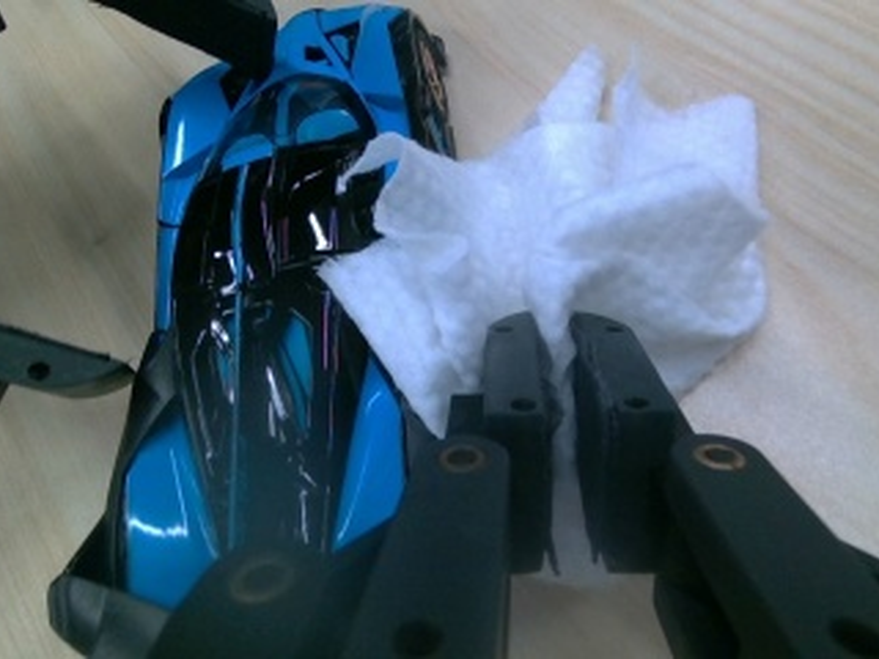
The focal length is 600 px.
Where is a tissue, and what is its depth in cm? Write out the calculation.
Position in the image: (602, 221)
Opposite edges: (322, 275), (758, 201)
Span in the image = √((758 − 322)² + (275 − 201)²) = 442 px
Actual span ≈ 6.9 cm
Depth = focal length × actual span ÷ span in the image = 600 × 6.9 ÷ 442 = 9.4 cm
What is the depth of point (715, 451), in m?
0.067
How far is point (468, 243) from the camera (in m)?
0.095
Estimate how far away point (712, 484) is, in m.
0.062
